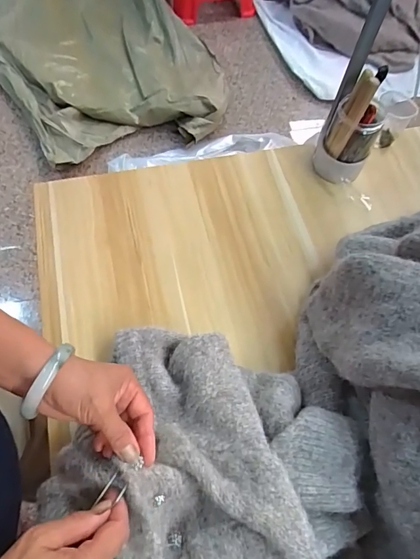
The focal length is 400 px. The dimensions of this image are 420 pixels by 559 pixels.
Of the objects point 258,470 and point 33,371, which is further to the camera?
point 258,470

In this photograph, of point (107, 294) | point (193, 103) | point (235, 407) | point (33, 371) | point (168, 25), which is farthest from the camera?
point (168, 25)

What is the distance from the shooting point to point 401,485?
0.36m

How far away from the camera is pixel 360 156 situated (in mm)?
662

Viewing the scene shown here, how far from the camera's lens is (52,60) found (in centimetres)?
168.5

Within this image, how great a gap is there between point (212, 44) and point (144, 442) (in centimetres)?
209.1

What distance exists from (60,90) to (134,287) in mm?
1349

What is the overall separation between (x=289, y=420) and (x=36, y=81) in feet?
5.64

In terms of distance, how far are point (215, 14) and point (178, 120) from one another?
1.05m

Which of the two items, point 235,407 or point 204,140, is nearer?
point 235,407

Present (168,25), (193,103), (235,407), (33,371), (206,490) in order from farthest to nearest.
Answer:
(168,25) > (193,103) > (235,407) > (206,490) > (33,371)

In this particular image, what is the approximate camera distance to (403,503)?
358 millimetres

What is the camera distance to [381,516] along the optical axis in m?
0.40

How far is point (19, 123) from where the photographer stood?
62.04 inches

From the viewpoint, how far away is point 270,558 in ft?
1.14

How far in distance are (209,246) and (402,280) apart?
0.29m

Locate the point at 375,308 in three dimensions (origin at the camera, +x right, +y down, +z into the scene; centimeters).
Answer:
(17.3, 3.0, 42.5)

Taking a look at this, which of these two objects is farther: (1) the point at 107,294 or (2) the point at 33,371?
(1) the point at 107,294

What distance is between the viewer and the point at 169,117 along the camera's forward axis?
1.61 meters

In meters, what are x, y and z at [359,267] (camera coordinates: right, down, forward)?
(0.169, -0.013, 0.456)

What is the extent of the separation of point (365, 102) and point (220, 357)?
16.91 inches

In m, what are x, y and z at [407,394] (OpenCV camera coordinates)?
(0.186, 0.109, 0.379)

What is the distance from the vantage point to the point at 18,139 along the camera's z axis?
5.098 feet
